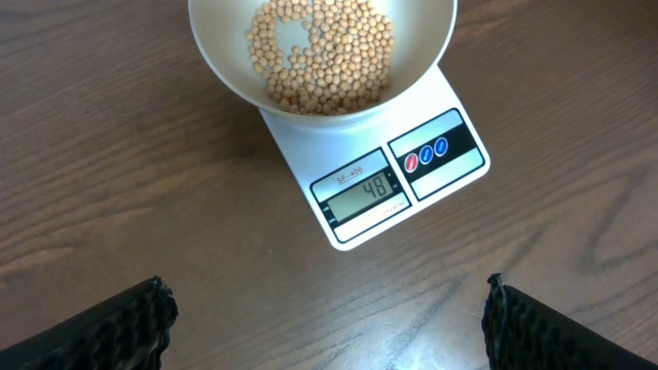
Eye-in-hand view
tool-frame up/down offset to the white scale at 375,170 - 3.7 centimeters down
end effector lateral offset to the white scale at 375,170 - 3.6 centimeters right
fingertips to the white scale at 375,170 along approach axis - 18.0 centimeters
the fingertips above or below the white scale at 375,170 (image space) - below
